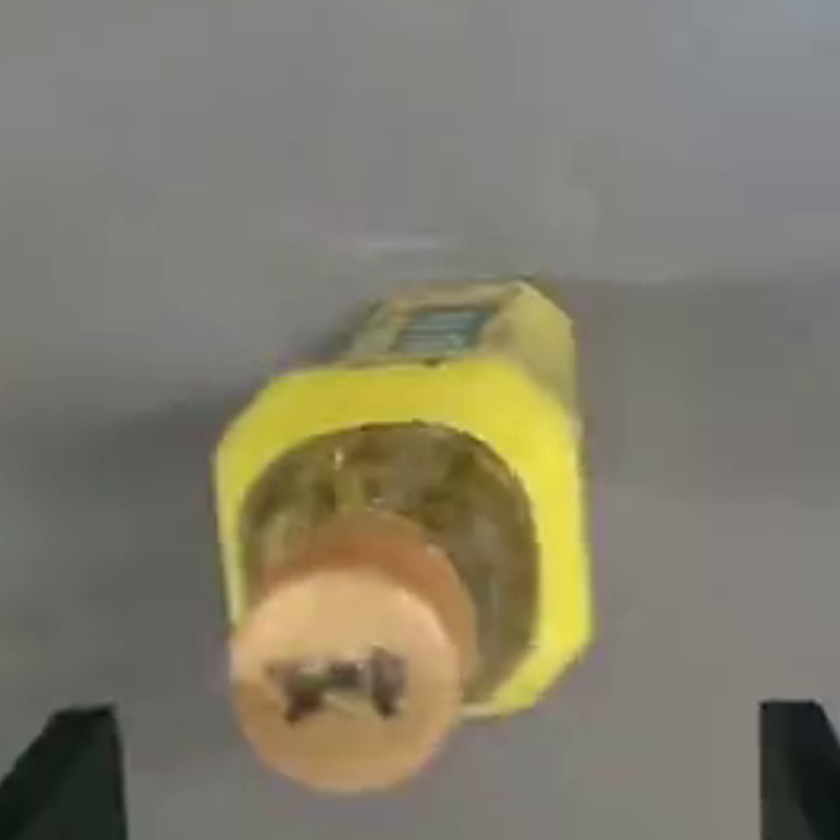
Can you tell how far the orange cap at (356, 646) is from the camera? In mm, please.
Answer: Approximately 151 mm.
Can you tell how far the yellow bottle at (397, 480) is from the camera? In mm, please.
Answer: Approximately 182 mm.
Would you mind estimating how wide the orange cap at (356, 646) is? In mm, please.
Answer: Approximately 33 mm.
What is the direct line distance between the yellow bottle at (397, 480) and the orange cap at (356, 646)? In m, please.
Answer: Approximately 0.035 m.
